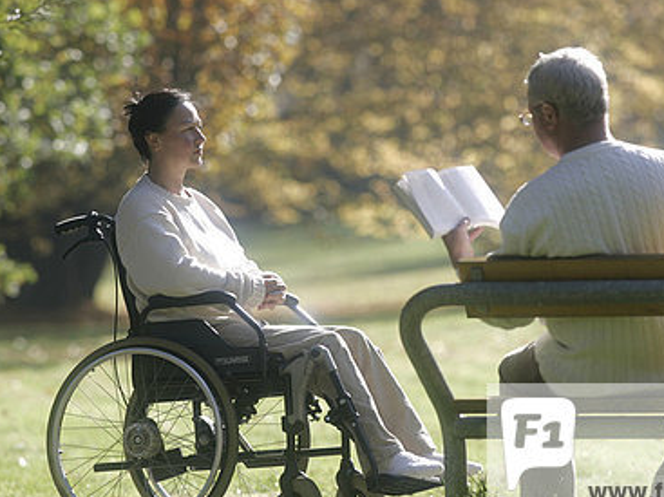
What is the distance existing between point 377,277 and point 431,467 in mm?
43064

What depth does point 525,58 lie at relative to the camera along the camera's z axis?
37788 millimetres

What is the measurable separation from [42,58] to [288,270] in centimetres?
2992

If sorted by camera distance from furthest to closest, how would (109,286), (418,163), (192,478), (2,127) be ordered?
(109,286) > (418,163) > (2,127) > (192,478)

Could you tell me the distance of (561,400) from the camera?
965 centimetres

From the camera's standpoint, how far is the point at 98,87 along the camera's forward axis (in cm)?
3033

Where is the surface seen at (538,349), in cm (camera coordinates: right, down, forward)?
(63, 31, 990)

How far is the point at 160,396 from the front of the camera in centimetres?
1148

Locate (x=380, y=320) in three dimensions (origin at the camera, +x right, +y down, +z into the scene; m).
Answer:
(0.56, 0.82, 36.84)

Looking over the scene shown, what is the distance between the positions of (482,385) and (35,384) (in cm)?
427

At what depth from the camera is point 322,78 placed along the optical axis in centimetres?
4191

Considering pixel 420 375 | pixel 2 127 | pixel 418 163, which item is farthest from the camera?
pixel 418 163

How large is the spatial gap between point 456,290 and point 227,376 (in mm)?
2092

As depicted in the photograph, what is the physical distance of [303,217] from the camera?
44.7 m

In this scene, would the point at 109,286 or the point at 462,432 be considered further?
the point at 109,286

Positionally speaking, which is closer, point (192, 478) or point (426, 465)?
point (426, 465)

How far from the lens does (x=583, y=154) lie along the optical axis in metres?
9.66

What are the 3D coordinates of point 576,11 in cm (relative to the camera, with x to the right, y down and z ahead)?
(288, -279, 3812)

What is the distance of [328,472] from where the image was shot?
15.9m

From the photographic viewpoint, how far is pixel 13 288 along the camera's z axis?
30.1m

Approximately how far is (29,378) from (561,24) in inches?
477

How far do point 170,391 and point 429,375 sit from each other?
6.45 ft
